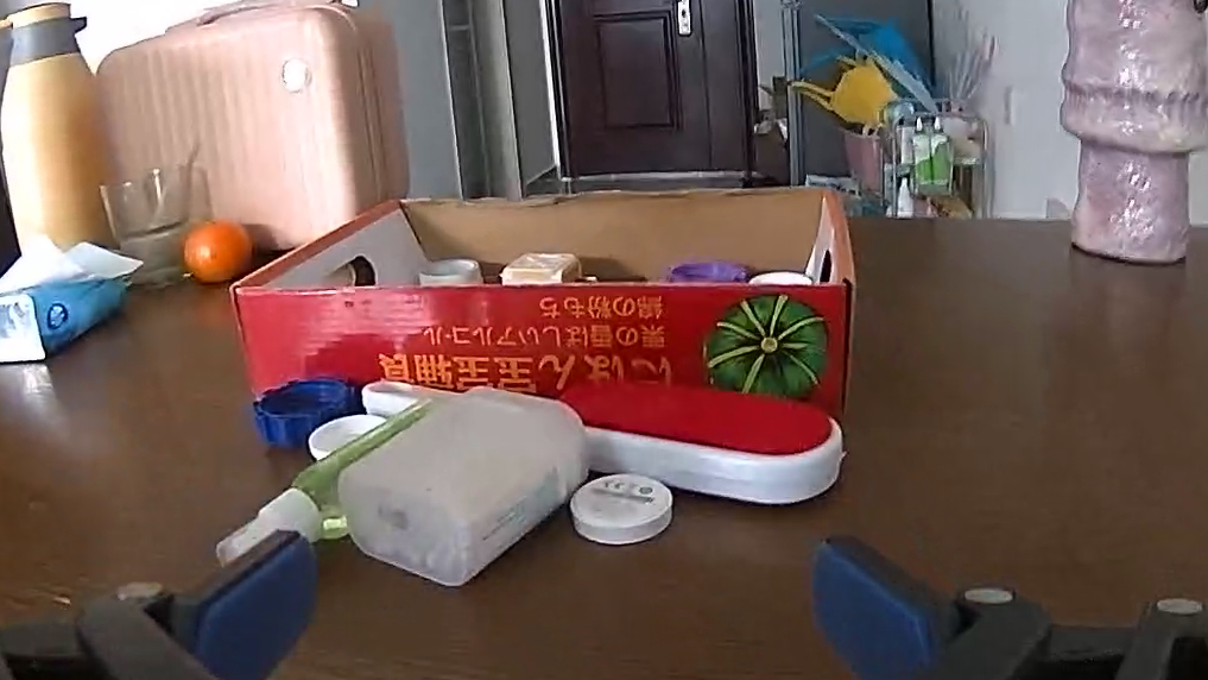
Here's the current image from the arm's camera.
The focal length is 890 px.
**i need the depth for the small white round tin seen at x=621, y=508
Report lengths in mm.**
Around 341 millimeters.

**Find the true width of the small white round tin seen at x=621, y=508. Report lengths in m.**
About 0.040 meters across.

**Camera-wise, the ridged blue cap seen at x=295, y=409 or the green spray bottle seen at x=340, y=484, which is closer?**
Looks like the green spray bottle.

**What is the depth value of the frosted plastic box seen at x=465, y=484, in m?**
Around 0.319 meters.

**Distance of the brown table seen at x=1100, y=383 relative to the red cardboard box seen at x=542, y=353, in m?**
About 0.301 meters apart.

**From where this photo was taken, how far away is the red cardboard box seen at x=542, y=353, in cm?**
Its depth is about 43.1 centimeters.

